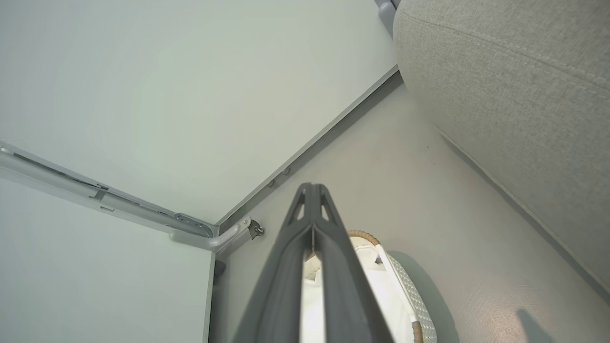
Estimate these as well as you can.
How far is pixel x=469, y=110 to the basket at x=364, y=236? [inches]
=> 9.3 inches.
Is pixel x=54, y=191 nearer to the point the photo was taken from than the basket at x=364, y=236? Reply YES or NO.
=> NO.
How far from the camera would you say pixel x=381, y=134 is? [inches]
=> 26.8 inches.
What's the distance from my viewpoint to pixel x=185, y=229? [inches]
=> 34.8 inches.
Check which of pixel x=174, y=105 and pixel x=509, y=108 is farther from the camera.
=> Pixel x=174, y=105.
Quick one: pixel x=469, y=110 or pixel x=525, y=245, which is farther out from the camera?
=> Pixel x=525, y=245.
